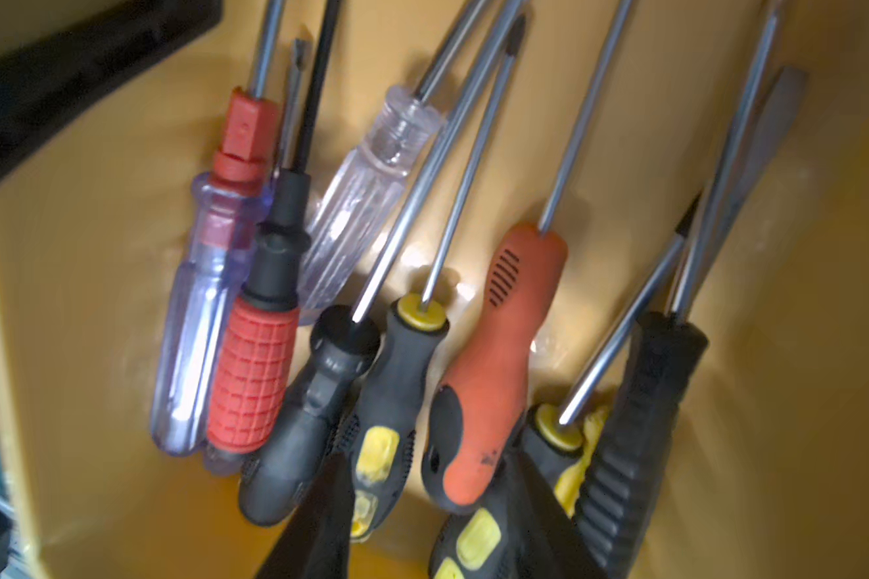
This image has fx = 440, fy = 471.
[INFO] the screwdriver near (x=281, y=472) left/right from fingers: Left 42 millimeters
[INFO] the black handle near (x=622, y=482) offset left or right of the gripper: Right 52 millimeters
[INFO] approach-axis distance from the fingertips to the black handle near (x=622, y=482): 14 millimeters
[INFO] forward gripper travel left to the screwdriver near (x=281, y=472): 29 millimeters
